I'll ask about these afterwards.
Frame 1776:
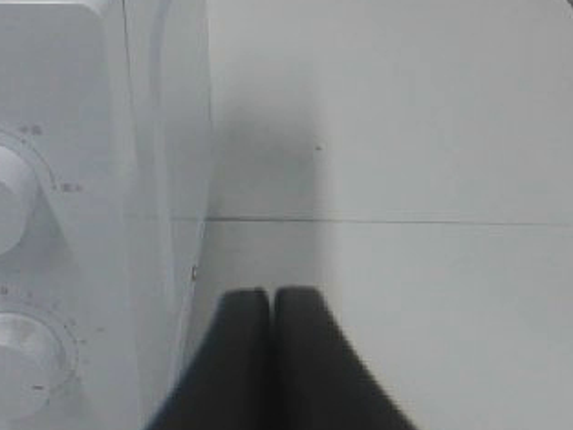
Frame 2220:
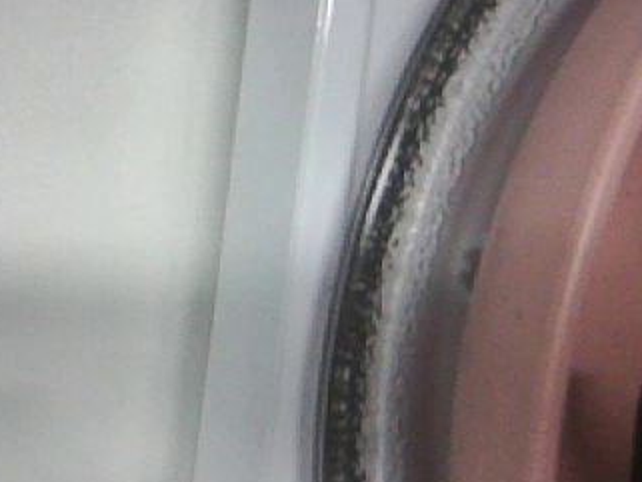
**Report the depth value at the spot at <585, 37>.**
~12.9 cm.

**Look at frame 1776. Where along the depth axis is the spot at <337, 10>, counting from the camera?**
~89.9 cm.

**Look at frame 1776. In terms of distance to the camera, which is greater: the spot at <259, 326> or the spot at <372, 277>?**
The spot at <372, 277>.

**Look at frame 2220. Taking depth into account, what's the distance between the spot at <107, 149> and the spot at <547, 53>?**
~7.6 cm.

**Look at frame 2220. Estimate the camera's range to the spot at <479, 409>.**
~12.1 cm.

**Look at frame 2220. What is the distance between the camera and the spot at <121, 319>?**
~17.7 cm.

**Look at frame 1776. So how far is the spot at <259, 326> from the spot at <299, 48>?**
~73.3 cm.

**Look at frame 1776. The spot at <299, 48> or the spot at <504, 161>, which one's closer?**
The spot at <504, 161>.

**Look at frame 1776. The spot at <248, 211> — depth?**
~61.0 cm.

